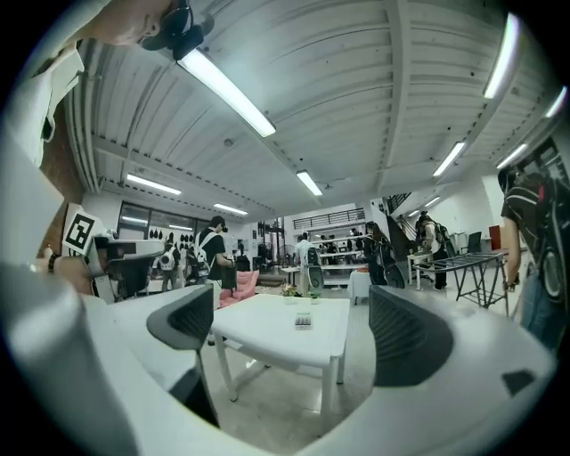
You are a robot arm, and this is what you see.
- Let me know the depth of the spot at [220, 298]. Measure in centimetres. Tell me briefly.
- Estimated at 199 cm.
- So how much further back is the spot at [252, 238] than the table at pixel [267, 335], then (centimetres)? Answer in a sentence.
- It's 553 cm farther away.
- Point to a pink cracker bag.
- There isn't a pink cracker bag in this view.
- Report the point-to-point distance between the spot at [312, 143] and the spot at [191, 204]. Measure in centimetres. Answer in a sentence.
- It comes to 457 cm.
